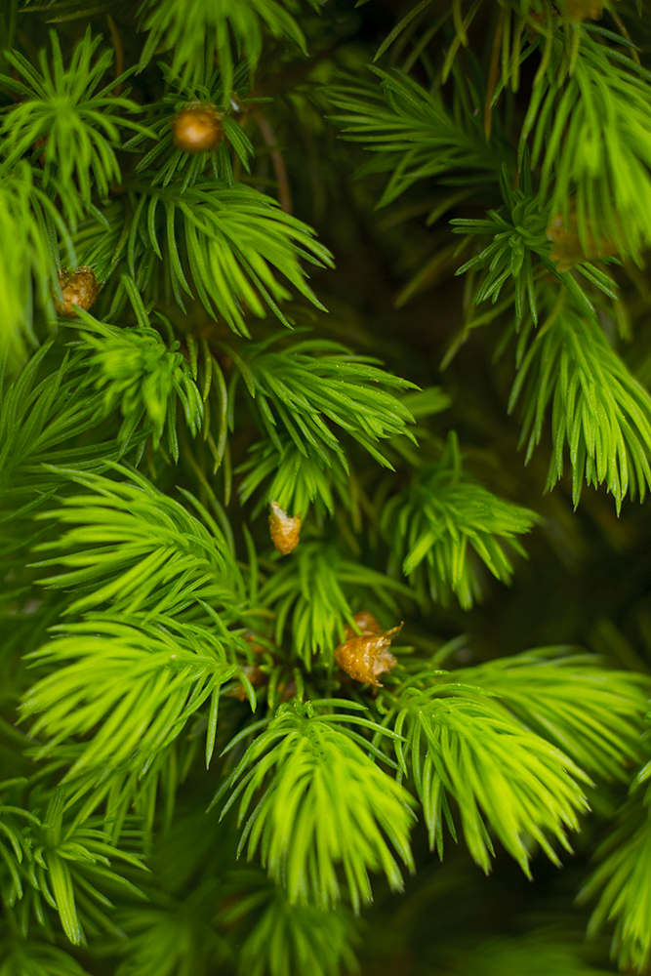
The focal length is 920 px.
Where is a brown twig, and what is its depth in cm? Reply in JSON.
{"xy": [275, 162], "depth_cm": 13.9}
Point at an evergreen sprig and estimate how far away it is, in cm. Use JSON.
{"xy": [140, 549], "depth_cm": 10.9}
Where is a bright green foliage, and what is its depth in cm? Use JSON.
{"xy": [208, 245], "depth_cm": 11.1}
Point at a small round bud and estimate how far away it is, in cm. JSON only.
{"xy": [367, 652], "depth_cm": 12.1}
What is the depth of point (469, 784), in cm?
10.5
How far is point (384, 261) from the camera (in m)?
0.17
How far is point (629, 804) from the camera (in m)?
0.13
